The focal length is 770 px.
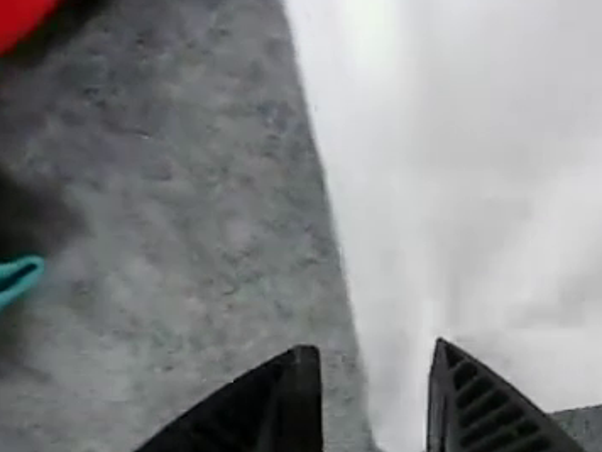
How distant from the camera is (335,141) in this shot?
0.140m

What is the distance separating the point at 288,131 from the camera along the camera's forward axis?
0.140 meters

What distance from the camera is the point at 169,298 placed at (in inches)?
6.05

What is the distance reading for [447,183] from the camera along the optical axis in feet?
0.461

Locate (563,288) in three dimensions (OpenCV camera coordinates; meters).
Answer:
(0.050, 0.012, 0.143)

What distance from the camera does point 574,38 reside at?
0.130 meters

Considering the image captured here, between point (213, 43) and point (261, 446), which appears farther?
point (213, 43)

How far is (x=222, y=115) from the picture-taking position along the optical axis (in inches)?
5.55

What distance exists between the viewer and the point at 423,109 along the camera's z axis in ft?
0.448

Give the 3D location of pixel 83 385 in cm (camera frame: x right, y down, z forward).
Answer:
(-4.5, 3.3, 16.2)

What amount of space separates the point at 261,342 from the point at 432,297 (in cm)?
3.5

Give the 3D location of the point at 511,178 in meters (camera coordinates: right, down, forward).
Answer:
(0.039, -0.009, 0.139)

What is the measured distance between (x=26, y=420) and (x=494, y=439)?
107mm

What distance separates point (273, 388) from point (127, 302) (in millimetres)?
51

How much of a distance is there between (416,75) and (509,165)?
24 mm

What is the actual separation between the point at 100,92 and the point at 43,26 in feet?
0.047

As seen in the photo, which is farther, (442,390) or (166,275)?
(166,275)

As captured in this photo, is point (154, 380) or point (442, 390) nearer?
point (442, 390)

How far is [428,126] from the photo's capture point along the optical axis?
0.138 m

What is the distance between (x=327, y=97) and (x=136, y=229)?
0.045 m

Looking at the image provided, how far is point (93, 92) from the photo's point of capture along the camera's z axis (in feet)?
0.467
